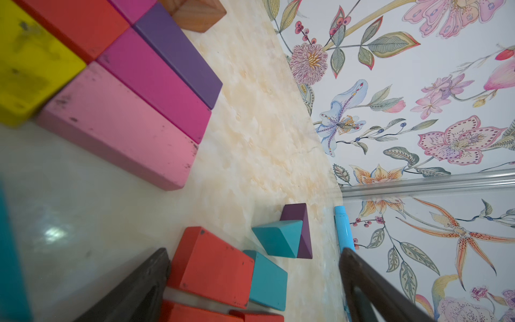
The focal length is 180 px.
Q1. Horizontal alignment with the yellow brick requires moving which way, left or right?
A1. left

Q2. Would you need to slide right to line up with the purple triangle seen at (x=294, y=211)? Answer yes or no.
A2. yes

Q3. How far away does the teal triangle seen at (x=278, y=235) sit from the point where this was shot?
A3. 0.158 m

Q4. what's the forward distance to the purple triangle seen at (x=294, y=211) from the fingertips along the approach axis
A4. 0.103 m

Q5. Looking down the gripper's axis, how far ahead of the tips is the yellow brick?
A5. 0.006 m

Q6. For alignment with the teal triangle seen at (x=278, y=235), would you move the gripper left or right?
A6. right

